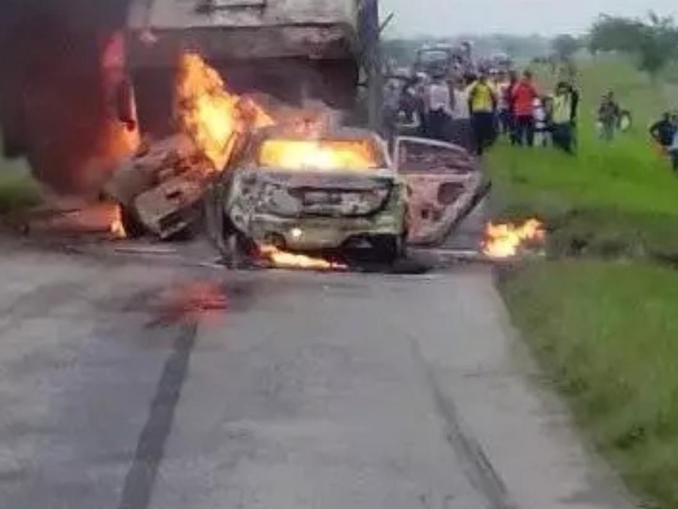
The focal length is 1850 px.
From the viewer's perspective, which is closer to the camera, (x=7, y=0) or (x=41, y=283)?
(x=41, y=283)

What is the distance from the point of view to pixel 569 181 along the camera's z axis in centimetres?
3046

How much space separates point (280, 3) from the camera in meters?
25.2

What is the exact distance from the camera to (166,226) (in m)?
21.9

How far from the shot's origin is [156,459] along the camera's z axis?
8.87 meters

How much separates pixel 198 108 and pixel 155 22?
1.33 metres

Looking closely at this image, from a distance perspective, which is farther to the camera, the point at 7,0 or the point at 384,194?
the point at 7,0

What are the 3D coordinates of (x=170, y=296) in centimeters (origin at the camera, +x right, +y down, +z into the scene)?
(-143, 36, 1565)

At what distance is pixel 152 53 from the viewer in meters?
25.3

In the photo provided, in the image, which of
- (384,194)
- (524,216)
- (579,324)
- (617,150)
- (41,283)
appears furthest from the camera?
(617,150)

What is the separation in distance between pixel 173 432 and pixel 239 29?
51.5ft

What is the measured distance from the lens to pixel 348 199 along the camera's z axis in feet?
63.3

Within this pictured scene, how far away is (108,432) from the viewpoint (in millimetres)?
9513

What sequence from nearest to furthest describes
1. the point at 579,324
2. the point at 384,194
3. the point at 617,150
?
the point at 579,324 < the point at 384,194 < the point at 617,150

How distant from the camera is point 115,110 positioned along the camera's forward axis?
1053 inches

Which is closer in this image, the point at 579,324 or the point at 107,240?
the point at 579,324

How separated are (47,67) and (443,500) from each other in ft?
64.4

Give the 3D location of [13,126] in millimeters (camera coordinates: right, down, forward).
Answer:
(-4890, -1917, 27593)

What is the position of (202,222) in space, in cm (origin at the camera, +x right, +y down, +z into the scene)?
(-165, -38, 2230)

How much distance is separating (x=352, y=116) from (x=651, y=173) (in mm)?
10591

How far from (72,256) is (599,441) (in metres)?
10.5

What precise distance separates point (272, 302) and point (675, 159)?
21.6 metres

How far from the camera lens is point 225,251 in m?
19.9
